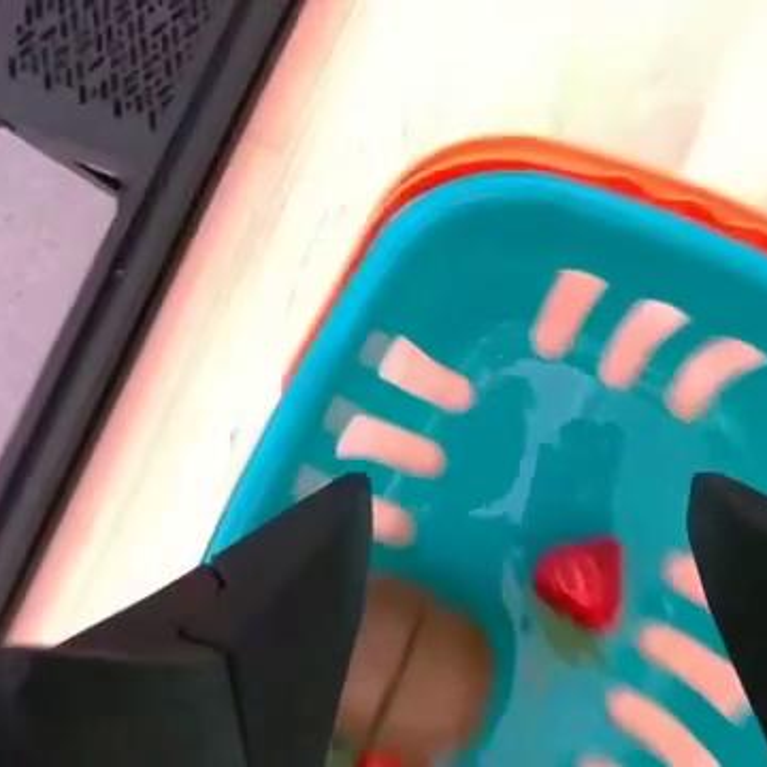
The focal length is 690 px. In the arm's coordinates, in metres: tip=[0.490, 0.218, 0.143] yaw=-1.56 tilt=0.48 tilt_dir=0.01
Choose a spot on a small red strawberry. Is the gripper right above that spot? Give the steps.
Small red strawberry: at (580, 565)
Going straight down, the gripper lands at: (503, 492)
Offset right in the image ≈ 0.024 m
Offset up in the image ≈ -0.023 m
Image right, in the arm's axes = (cos(yaw), sin(yaw)) = (cos(-1.56), sin(-1.56)) = (0.011, -1.000)
Image up, in the arm's axes = (-sin(yaw), cos(yaw)) = (1.000, 0.011)
Move = offset right * image right + offset up * image up = 0.024 * (0.011, -1.000) + (-0.023) * (1.000, 0.011) = (-0.023, -0.024) m
Target = tip + move = (0.490, 0.218) + (-0.023, -0.024) = (0.467, 0.194) m
Distance to move = sqrt((-0.023)^2 + (-0.024)^2) = 0.033 m
Lined up (within 0.02 m)? 0.033 >= 0.02, so no
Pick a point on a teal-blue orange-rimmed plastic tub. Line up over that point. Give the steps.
Teal-blue orange-rimmed plastic tub: at (576, 352)
Going straight down, the gripper lands at: (503, 492)
Offset right in the image ≈ 0.026 m
Offset up in the image ≈ 0.050 m
Image right, in the arm's axes = (cos(yaw), sin(yaw)) = (cos(-1.56), sin(-1.56)) = (0.011, -1.000)
Image up, in the arm's axes = (-sin(yaw), cos(yaw)) = (1.000, 0.011)
Move = offset right * image right + offset up * image up = 0.026 * (0.011, -1.000) + 0.050 * (1.000, 0.011) = (0.050, -0.025) m
Target = tip + move = (0.490, 0.218) + (0.050, -0.025) = (0.540, 0.193) m
Distance to move = sqrt(0.050^2 + (-0.025)^2) = 0.056 m
Lined up before the move (within 0.02 m)? 0.056 >= 0.02, so no
